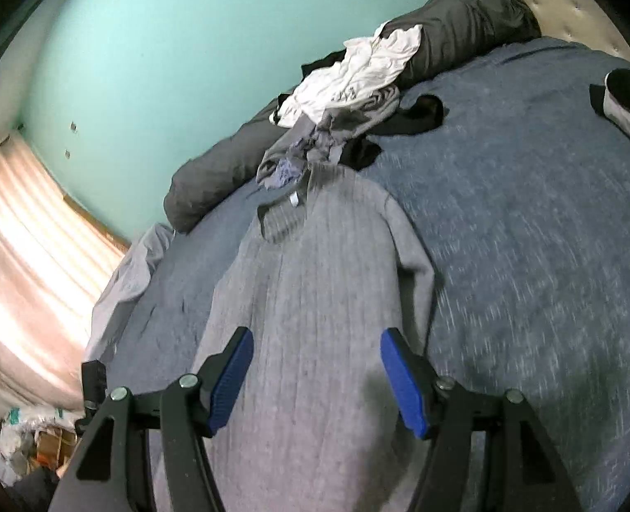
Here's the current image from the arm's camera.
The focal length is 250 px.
farther from camera: point (121, 280) or point (343, 60)? Tell me briefly.
Of point (121, 280) and point (343, 60), the one with the larger depth is point (121, 280).
How far away does point (439, 219) sit from the point where this was shot (mm)? Tell me briefly.
Relative to the camera, point (439, 219) sits at a depth of 272 mm.
If you measured from the camera, would point (326, 246) or point (331, 417) be closer? Tell me briefly.
Of point (326, 246) and point (331, 417), nearest the camera position is point (331, 417).
